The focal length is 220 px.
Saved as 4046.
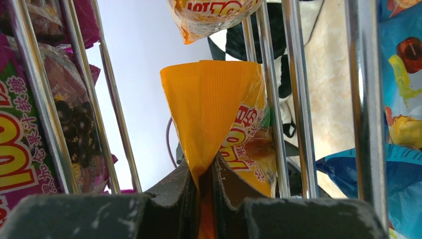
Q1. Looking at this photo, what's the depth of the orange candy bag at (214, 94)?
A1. Approximately 10.8 centimeters

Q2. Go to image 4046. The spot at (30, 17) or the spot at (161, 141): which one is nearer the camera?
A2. The spot at (30, 17)

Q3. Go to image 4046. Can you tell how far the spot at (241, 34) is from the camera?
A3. Approximately 46.9 centimeters

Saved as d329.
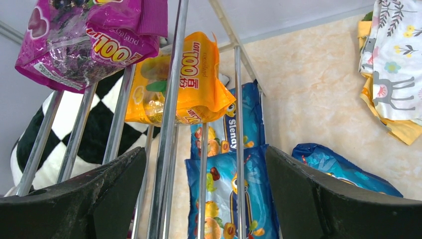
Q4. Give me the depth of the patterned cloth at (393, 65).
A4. Approximately 40.5 centimeters

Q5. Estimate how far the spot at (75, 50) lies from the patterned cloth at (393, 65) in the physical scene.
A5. Approximately 51.6 centimeters

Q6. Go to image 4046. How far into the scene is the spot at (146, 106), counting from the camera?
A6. Approximately 89.7 centimeters

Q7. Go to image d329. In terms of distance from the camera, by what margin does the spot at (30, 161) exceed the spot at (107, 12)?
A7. Approximately 5.0 centimeters

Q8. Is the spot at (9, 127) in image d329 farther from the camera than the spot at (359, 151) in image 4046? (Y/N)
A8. Y

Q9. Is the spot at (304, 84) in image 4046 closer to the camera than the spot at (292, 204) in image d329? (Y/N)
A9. N

